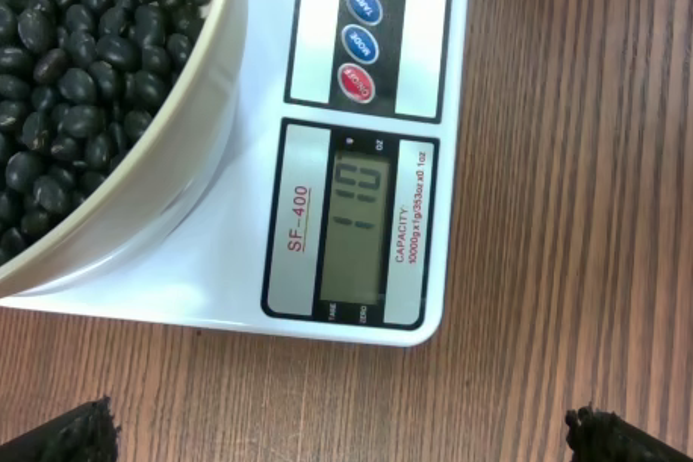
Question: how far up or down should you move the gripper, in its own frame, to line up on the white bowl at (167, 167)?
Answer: up: 1.8 inches

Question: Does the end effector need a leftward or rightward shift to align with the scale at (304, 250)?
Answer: left

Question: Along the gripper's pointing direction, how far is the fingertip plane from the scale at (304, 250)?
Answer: 3.2 inches

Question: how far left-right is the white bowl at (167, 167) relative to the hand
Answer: left: 1.5 inches

